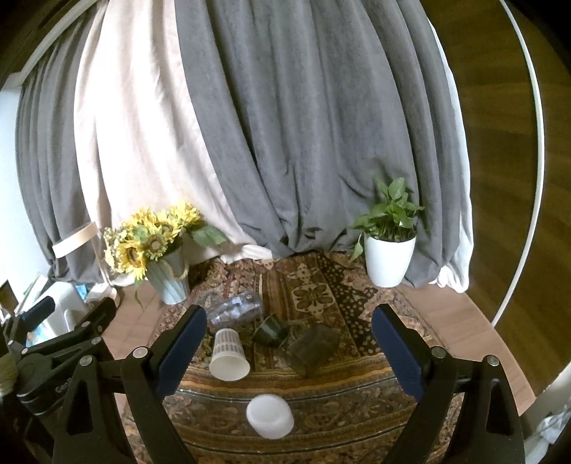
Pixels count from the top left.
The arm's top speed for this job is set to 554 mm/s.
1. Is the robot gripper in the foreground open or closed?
The gripper is open.
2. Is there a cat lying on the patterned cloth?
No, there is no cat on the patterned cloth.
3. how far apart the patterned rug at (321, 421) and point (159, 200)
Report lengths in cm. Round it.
Approximately 66 centimetres.
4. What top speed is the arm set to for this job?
The arm's top speed is set to 554 mm/s.
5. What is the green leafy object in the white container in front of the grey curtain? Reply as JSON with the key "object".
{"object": "potted plant"}
